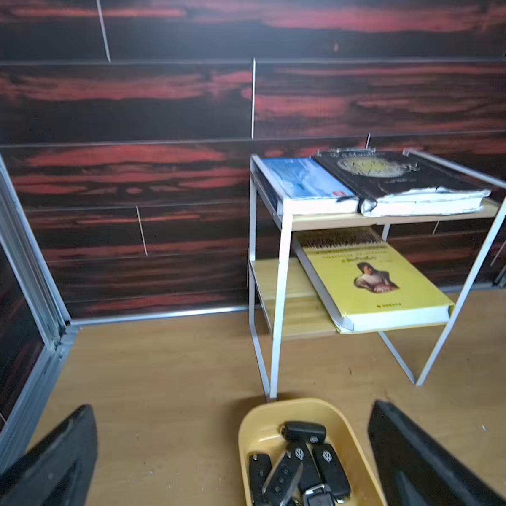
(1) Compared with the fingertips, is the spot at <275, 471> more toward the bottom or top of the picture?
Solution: bottom
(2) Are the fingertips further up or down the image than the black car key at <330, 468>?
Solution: up
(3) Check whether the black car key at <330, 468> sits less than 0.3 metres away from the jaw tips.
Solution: nope
